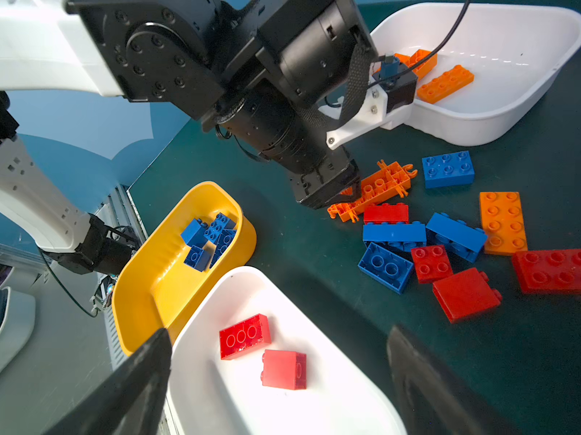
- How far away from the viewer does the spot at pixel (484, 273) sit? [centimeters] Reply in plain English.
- 24 centimetres.
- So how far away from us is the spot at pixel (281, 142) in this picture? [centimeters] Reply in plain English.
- Around 20 centimetres.
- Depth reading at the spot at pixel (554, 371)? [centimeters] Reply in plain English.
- Around 22 centimetres.
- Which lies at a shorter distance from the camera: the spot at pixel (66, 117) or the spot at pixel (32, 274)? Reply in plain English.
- It's the spot at pixel (66, 117).
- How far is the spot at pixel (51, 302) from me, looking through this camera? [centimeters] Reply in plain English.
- About 58 centimetres from the camera.
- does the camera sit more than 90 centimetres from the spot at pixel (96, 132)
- nope
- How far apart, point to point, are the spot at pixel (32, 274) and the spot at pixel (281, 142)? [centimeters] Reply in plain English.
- About 87 centimetres, straight-line.
